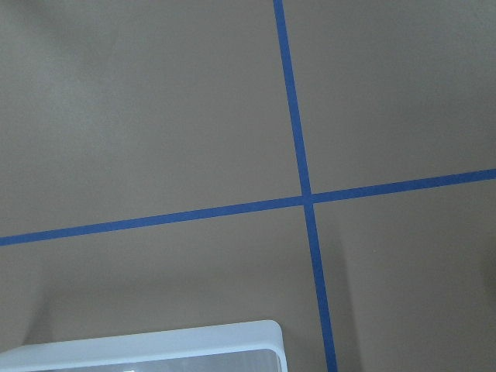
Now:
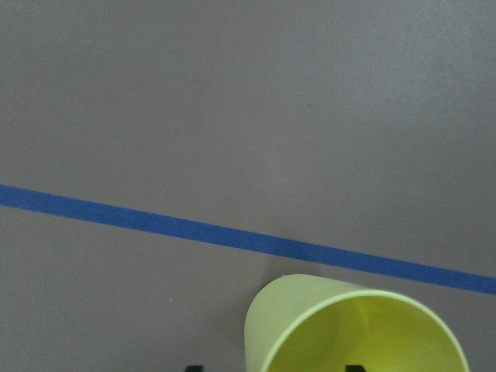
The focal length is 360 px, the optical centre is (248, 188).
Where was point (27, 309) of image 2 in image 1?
[431, 234]
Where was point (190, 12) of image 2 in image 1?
[449, 68]
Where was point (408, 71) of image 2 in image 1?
out of view
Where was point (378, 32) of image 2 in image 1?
out of view
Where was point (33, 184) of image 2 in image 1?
[410, 177]
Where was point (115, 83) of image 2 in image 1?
[428, 116]
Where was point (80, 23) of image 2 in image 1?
[400, 96]
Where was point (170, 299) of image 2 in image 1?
out of view
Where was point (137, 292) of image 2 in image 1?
[480, 211]
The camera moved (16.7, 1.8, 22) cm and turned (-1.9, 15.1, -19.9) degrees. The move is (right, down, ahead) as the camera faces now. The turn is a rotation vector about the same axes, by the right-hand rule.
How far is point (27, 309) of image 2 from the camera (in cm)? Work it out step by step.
In image 1: (431, 234)
Lens distortion: small
Without the rotation = (431, 234) rotated by (1.9, -15.1, 19.9) degrees = (303, 258)
Disparity in x = 303 − 27 = 276 px
Pixels from centre = 303 − 248 = 55 px
Depth = (focal length × move right − pixels from centre × move ahead) / disparity = (360 × 16.7 − 55 × 22) / 276 = (6012 − 1210) / 276 = 4802 / 276 = 17.4 cm
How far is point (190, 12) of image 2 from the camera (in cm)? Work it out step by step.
In image 1: (449, 68)
Lens distortion: small
Without the rotation = (449, 68) rotated by (1.9, -15.1, 19.9) degrees = (367, 122)
Disparity in x = 367 − 190 = 177 px
Pixels from centre = 367 − 248 = 119 px
Depth = (focal length × move right − pixels from centre × move ahead) / disparity = (360 × 16.7 − 119 × 22) / 177 = (6012 − 2618) / 177 = 3394 / 177 = 19.2 cm
